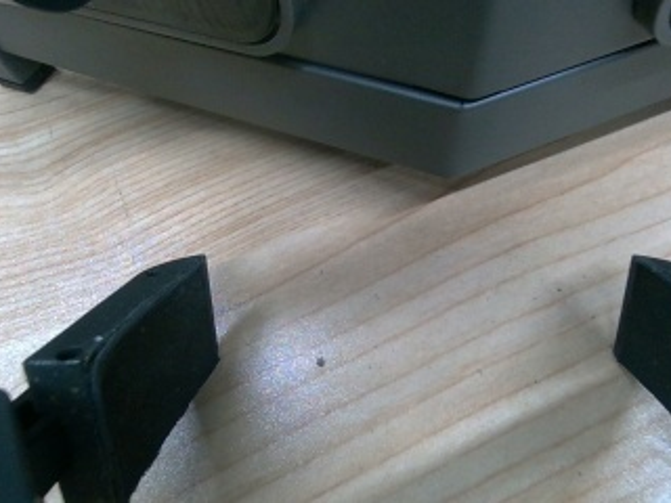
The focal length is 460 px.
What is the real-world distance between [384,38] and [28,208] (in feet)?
0.409

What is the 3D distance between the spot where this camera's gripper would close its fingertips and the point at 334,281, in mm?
31

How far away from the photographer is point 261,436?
112 millimetres

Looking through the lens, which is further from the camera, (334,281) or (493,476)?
(334,281)

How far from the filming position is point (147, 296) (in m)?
0.077

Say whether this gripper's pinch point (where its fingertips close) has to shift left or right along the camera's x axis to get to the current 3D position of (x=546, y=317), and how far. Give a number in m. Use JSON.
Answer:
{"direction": "right", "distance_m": 0.045}

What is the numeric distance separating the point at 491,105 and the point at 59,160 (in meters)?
0.141

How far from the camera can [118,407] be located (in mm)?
66

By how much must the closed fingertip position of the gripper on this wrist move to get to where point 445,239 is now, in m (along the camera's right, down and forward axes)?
(0.017, -0.011, 0.032)

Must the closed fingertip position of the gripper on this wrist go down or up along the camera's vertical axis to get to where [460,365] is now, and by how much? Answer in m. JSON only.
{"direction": "down", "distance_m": 0.023}

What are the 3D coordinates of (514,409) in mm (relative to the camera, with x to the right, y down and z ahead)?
(47, 41, 115)

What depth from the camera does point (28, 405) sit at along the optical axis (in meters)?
0.064

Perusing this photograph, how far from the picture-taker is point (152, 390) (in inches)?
2.90

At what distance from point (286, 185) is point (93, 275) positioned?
64 mm

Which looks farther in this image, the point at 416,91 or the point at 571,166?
the point at 571,166

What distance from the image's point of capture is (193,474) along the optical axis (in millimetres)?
103

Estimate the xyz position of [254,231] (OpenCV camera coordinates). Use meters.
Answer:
(-0.025, -0.006, 0.147)

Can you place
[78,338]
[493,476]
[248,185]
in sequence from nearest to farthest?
[78,338] < [493,476] < [248,185]

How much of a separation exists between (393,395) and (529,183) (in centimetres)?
8.7

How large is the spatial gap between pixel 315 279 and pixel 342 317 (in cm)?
1.5

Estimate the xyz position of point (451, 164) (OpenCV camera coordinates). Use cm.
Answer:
(3.0, -2.3, 11.6)

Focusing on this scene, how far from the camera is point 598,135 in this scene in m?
0.158

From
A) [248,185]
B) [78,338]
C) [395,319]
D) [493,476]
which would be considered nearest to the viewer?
[78,338]

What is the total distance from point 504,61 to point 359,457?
0.315 feet

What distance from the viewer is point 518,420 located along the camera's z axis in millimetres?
114

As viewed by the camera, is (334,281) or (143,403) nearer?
(143,403)

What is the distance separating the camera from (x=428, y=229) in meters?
0.146
